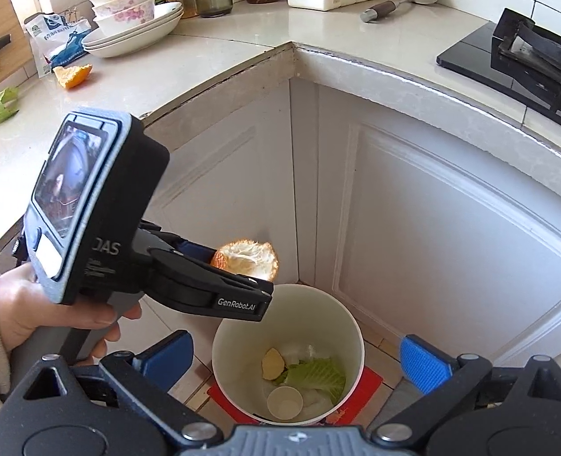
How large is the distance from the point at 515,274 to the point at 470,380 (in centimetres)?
47.1

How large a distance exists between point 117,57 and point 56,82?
0.126 m

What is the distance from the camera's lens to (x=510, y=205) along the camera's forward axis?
0.365m

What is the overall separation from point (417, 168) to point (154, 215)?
14.79 inches

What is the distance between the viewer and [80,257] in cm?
11.7

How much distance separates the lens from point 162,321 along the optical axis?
553 mm

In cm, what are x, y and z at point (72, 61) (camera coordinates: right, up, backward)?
(-41.8, 34.4, -50.4)

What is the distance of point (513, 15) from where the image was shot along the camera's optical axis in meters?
0.377

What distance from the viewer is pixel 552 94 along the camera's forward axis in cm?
29.3

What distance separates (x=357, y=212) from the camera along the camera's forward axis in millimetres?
620

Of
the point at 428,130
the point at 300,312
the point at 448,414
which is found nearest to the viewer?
the point at 448,414

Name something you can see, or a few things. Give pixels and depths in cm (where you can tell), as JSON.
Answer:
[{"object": "gas stove", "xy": [554, 61]}, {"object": "peel", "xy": [247, 259], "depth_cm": 29.2}, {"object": "bin", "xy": [345, 332], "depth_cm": 55.5}, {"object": "counter", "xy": [203, 50], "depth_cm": 39.5}]

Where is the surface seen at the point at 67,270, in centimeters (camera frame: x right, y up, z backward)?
(-8.8, -1.5, -11.5)

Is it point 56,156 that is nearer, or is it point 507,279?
point 56,156

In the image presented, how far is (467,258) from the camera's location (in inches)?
18.85

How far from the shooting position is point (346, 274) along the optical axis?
793 millimetres

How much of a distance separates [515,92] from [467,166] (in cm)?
12.5
